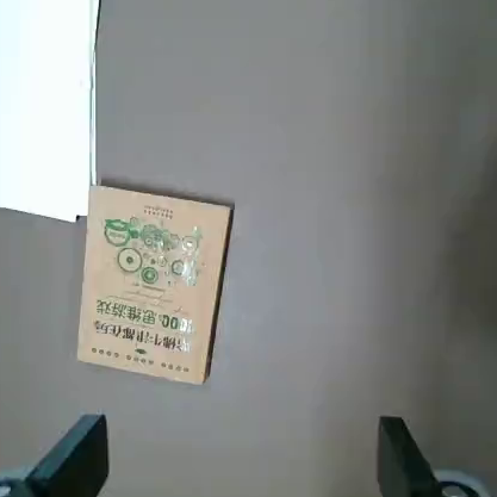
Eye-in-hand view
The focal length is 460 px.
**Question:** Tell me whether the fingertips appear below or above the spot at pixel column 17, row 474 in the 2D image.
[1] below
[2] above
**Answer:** [2]

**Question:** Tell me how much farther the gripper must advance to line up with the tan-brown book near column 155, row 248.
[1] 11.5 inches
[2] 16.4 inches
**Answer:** [2]

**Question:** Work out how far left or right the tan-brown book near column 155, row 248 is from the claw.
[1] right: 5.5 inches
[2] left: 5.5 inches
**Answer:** [2]

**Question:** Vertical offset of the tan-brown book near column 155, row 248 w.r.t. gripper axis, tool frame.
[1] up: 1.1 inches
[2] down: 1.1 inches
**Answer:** [1]

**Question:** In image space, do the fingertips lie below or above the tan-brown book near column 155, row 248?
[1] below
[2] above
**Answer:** [1]

